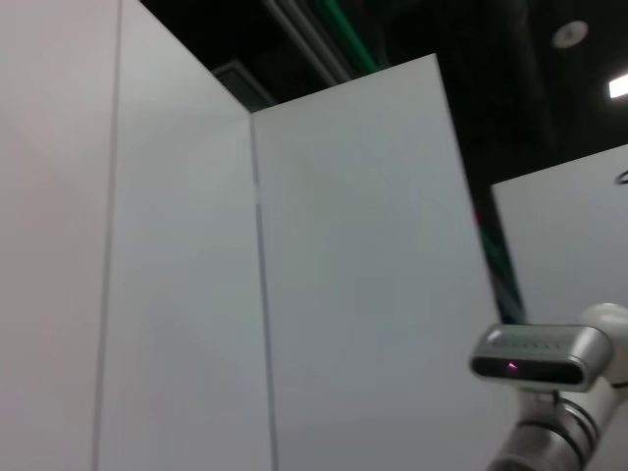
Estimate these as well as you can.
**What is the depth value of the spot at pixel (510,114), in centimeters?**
388.5 cm

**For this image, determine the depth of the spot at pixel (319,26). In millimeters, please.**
2561 mm

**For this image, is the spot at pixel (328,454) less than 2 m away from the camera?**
Yes

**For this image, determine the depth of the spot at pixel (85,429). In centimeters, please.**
63.4 cm

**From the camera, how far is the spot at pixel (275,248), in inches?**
43.0 in

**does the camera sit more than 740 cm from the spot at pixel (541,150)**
No

